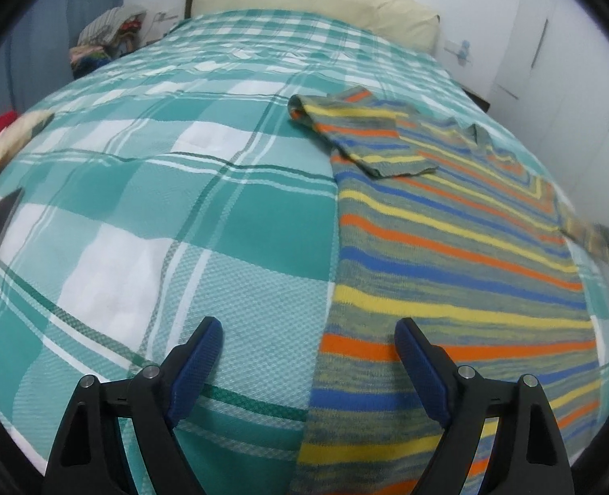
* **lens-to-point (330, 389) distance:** 10 cm
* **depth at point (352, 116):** 26 cm
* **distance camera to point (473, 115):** 49 cm
